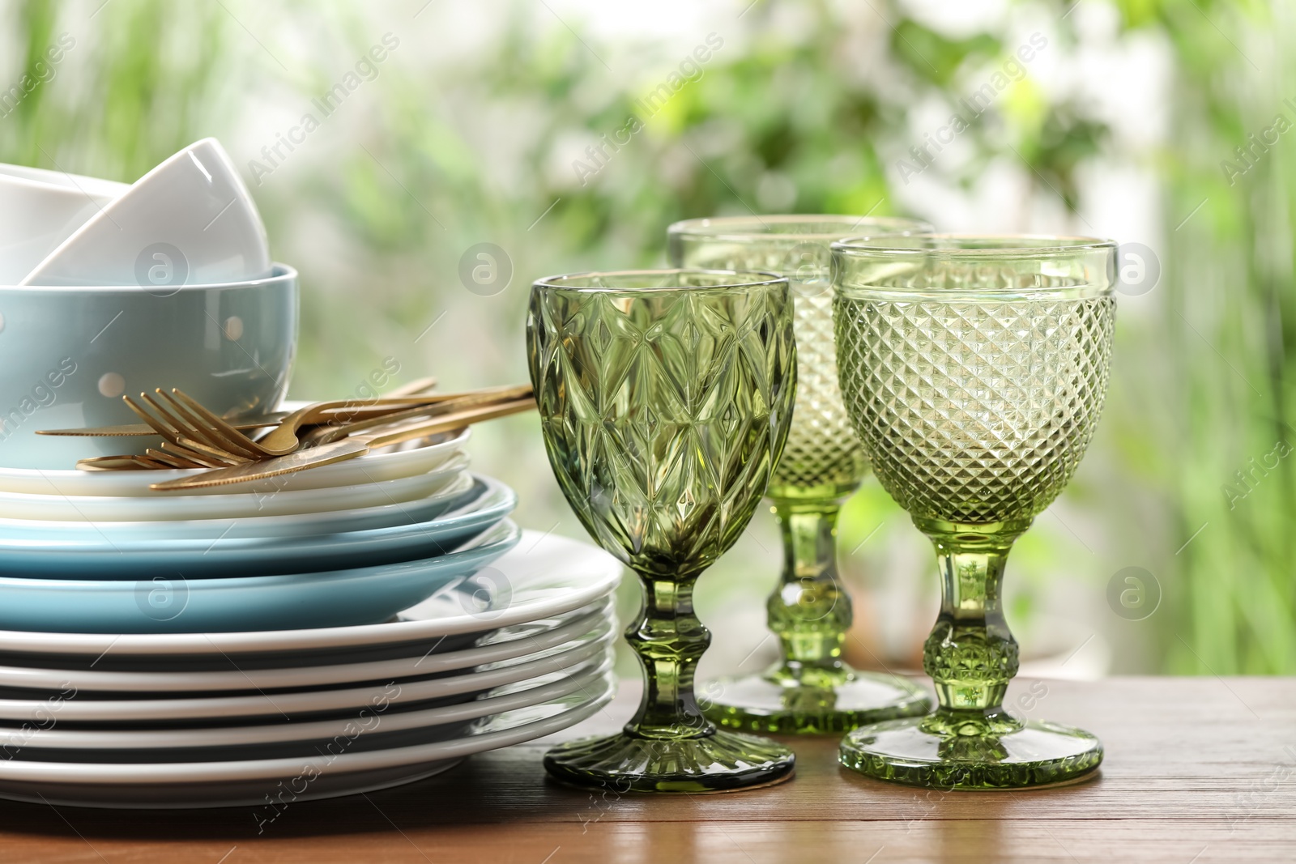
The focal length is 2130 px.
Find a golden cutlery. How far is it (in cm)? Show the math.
Pixel: (343, 449)
Edges: (149, 487), (533, 402)
Size in the image = √((533 − 149)² + (487 − 402)²) = 393 px
Real size ≈ 11.6 cm
Depth = focal length × real size ÷ size in the image = 2130 × 11.6 ÷ 393 = 62.9 cm
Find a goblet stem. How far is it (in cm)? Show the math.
Pixel: (971, 687)
Edges: (969, 526), (971, 788)
Size in the image = √((971 − 969)² + (788 − 526)²) = 262 px
Real size ≈ 8.1 cm
Depth = focal length × real size ÷ size in the image = 2130 × 8.1 ÷ 262 = 65.9 cm
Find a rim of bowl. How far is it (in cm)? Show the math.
Pixel: (982, 250)
Edges: (833, 245), (1118, 245)
Size in the image = 1118 − 833 = 285 px
Real size ≈ 8.7 cm
Depth = focal length × real size ÷ size in the image = 2130 × 8.7 ÷ 285 = 65.0 cm
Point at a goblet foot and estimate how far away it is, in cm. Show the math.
Pixel: (972, 751)
Edges: (840, 749), (1102, 754)
Size in the image = √((1102 − 840)² + (754 − 749)²) = 262 px
Real size ≈ 8.0 cm
Depth = focal length × real size ÷ size in the image = 2130 × 8.0 ÷ 262 = 65.0 cm
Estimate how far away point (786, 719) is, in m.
0.723
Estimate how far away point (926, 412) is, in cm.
64.3
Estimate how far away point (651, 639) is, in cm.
64.9
